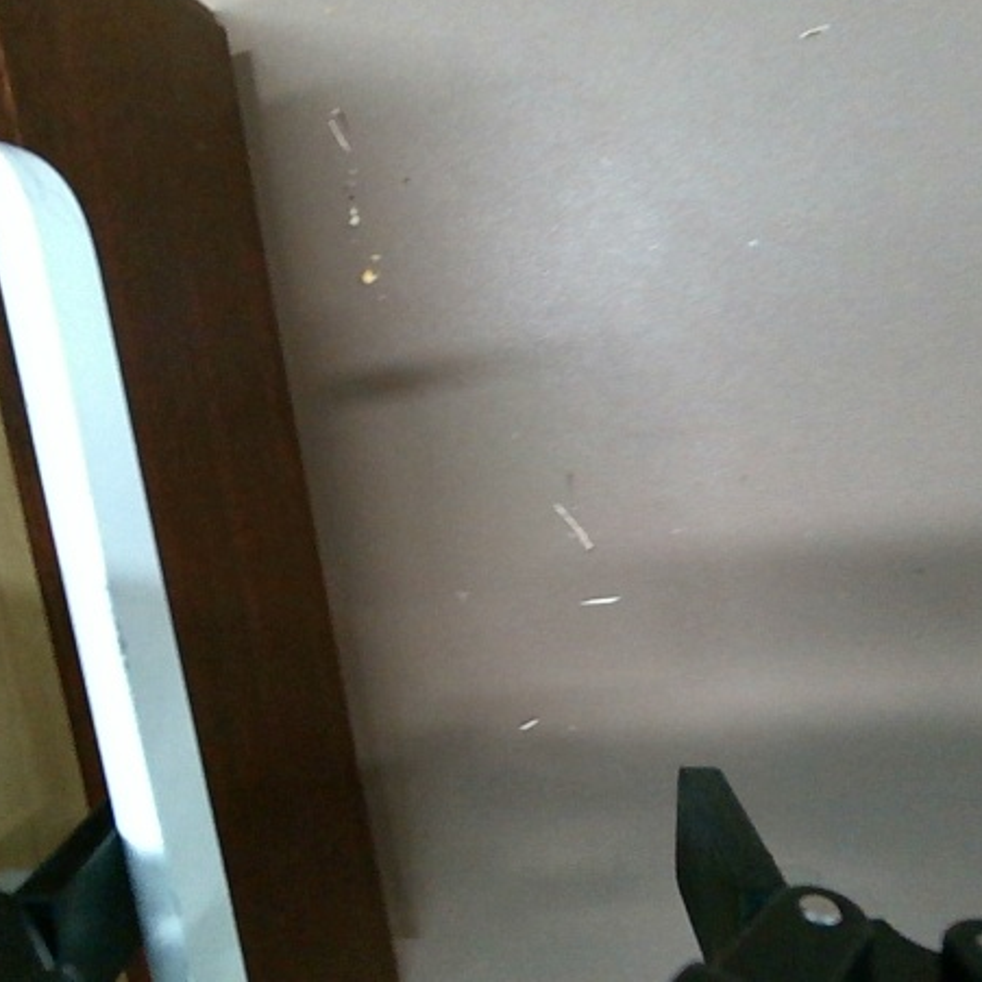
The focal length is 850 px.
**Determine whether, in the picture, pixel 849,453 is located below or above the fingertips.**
above

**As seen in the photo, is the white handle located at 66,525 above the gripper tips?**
yes

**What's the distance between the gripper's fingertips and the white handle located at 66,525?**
approx. 3.3 inches

